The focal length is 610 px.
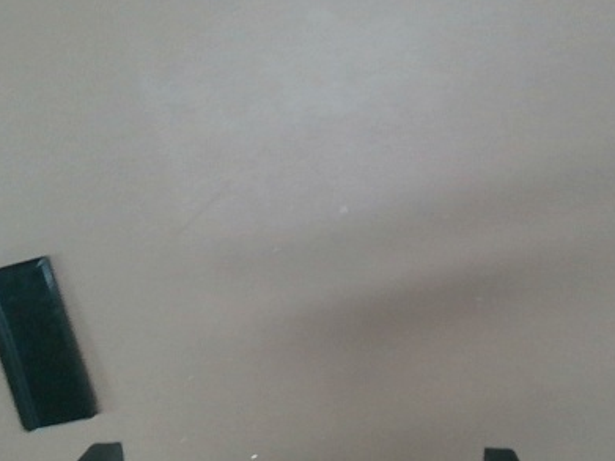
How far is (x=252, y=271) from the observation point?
551 mm

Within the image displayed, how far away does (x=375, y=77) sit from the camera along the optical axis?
51.7 centimetres

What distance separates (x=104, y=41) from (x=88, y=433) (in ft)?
1.186

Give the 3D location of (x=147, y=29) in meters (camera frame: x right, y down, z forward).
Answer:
(-0.136, -0.172, 0.530)

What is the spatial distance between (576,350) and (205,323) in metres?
0.338

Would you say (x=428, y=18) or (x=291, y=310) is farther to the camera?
(x=291, y=310)

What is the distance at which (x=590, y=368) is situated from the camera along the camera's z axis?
53.2cm

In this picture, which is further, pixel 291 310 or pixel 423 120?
pixel 291 310

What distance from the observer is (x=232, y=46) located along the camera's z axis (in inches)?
20.68

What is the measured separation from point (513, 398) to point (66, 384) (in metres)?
0.416

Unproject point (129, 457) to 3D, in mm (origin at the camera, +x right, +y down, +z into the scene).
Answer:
(-169, 217, 590)

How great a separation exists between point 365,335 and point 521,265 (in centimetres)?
15.3

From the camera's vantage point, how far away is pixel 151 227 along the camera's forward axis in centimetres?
55.5

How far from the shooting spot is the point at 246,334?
560 millimetres

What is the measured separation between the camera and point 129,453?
1.934 feet

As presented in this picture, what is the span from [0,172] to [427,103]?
38.3 centimetres

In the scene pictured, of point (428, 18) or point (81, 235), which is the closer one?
point (428, 18)

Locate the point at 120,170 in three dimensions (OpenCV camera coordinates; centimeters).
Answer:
(-16.4, -5.3, 55.1)

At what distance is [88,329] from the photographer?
1.888ft

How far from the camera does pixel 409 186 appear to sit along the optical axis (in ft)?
1.727

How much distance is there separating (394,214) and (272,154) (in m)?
0.118
